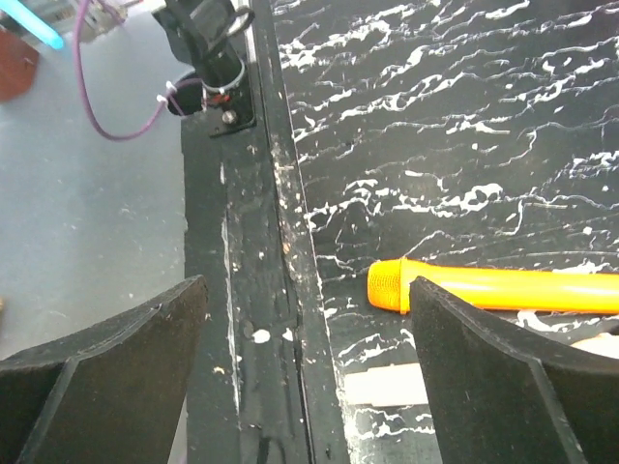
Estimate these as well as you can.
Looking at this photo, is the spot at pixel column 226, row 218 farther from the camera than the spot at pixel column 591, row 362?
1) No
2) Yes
2
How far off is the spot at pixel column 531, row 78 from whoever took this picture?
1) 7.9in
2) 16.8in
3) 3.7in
2
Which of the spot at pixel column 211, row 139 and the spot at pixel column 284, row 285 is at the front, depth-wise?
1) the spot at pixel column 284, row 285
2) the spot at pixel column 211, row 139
1
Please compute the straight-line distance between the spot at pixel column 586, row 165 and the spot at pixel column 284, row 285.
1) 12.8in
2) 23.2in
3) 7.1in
1
